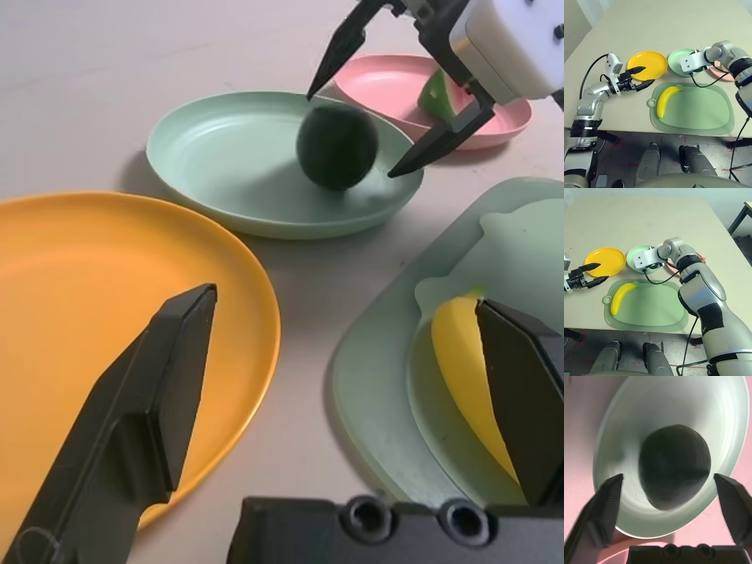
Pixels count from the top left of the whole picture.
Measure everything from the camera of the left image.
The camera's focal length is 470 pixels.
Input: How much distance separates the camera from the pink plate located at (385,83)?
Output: Approximately 49.0 centimeters.
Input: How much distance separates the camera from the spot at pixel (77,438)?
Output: Approximately 7.5 centimeters.
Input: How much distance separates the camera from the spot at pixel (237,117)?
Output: Approximately 38.9 centimeters.
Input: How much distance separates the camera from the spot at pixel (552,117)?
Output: Approximately 45.9 centimeters.
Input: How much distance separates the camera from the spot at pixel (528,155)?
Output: Approximately 39.7 centimeters.
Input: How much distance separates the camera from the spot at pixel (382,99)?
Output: Approximately 45.8 centimeters.
